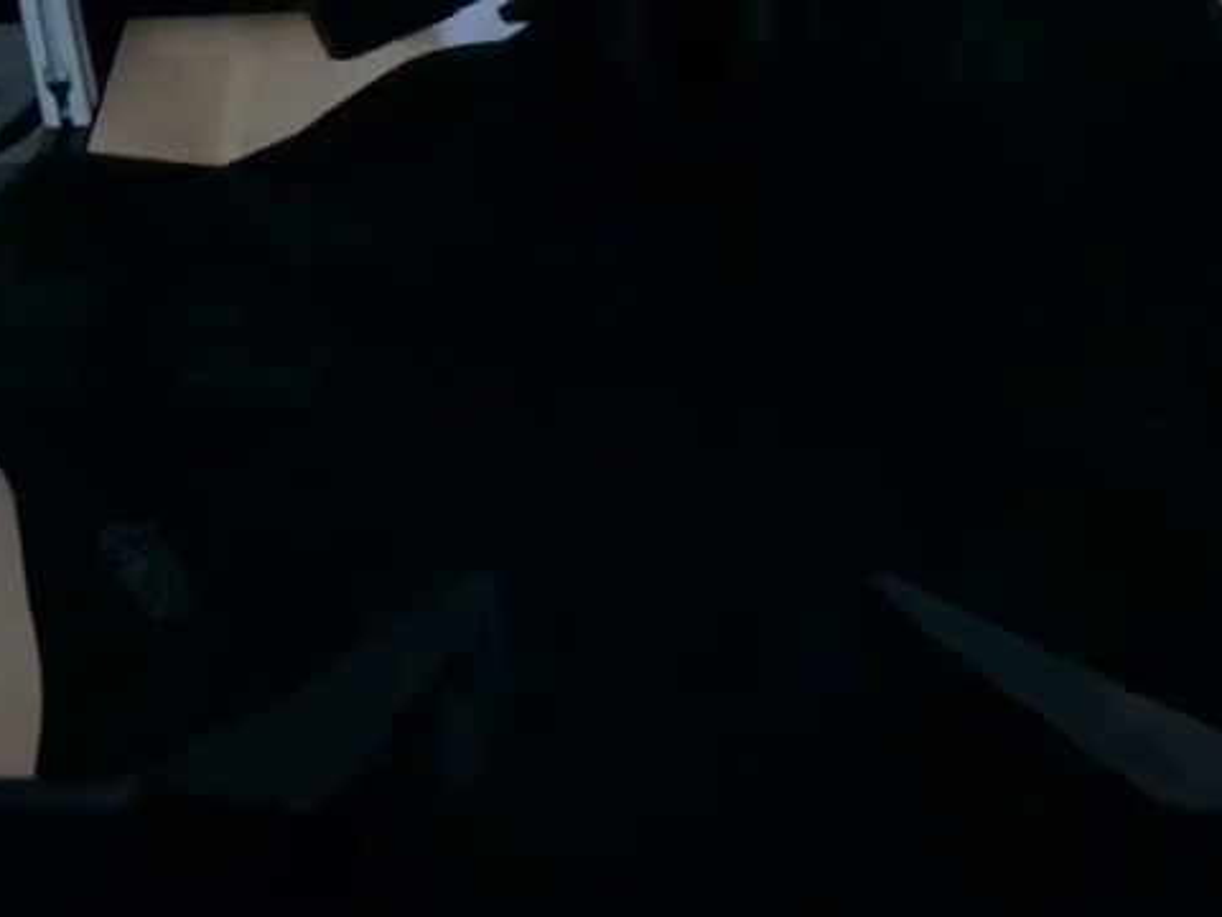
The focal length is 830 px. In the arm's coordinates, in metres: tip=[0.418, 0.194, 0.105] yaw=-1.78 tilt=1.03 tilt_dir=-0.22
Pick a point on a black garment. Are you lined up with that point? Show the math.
Black garment: pixel (673, 383)
Going straight down, the gripper lands at: (640, 829)
Error right in the picture ≈ 0.013 m
Error up in the picture ≈ 0.130 m
Picture right, in the arm's axes = (cos(yaw), sin(yaw)) = (cos(-1.78), sin(-1.78)) = (-0.208, -0.978)
Picture up, in the arm's axes = (-sin(yaw), cos(yaw)) = (0.978, -0.208)
Move = error right × picture right + error up × picture up = 0.013 × (-0.208, -0.978) + 0.130 × (0.978, -0.208) = (0.124, -0.040) m
Target = tip + move = (0.418, 0.194) + (0.124, -0.040) = (0.542, 0.154) m
Length of the move = √(0.124² + (-0.040)²) = 0.130 m
Lined up (within 0.02 m)? 0.130 ≥ 0.02, so no
